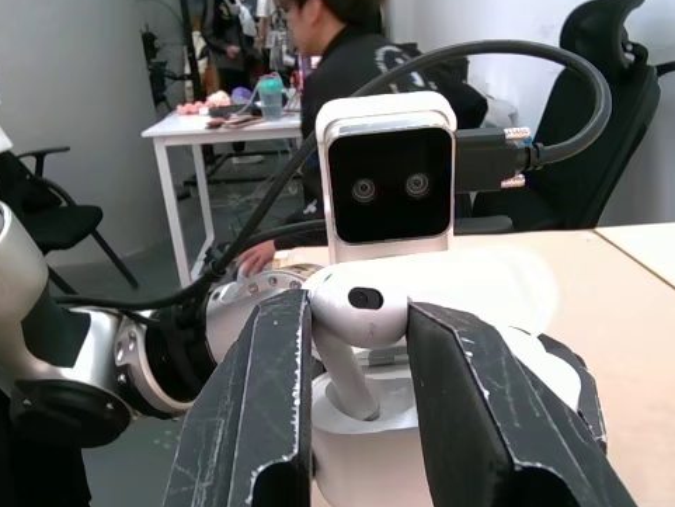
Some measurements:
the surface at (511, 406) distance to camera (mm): 64
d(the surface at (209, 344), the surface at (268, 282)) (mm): 44
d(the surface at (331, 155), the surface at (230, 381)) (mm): 117
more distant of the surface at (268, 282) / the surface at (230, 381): surface at (268, 282)
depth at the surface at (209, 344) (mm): 276
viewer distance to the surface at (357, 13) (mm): 1136
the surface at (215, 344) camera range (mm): 275
